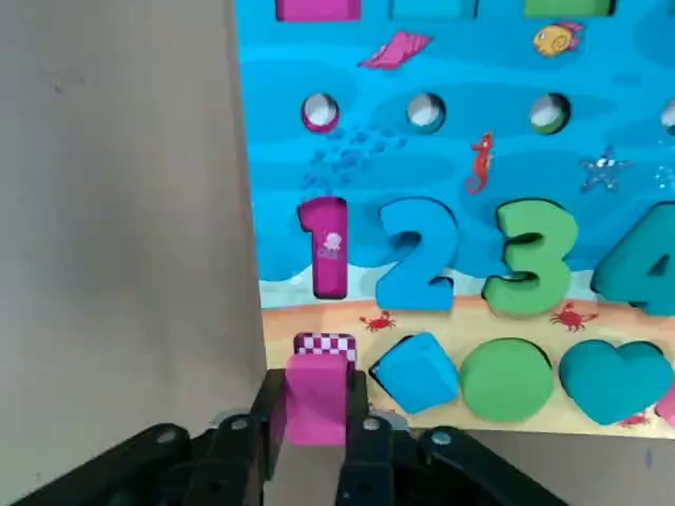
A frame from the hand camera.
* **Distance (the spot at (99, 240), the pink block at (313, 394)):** 9.8 centimeters.
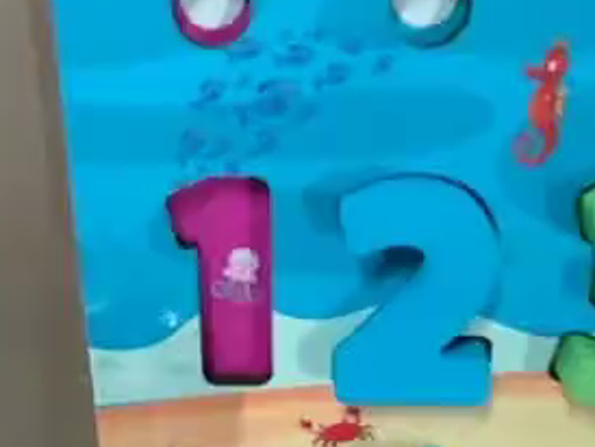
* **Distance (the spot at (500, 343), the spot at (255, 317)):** 4.2 centimeters.
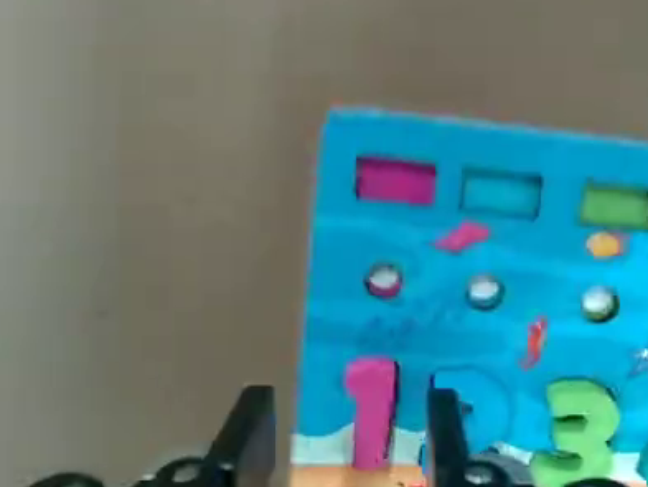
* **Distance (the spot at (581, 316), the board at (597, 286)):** 1.0 centimeters.
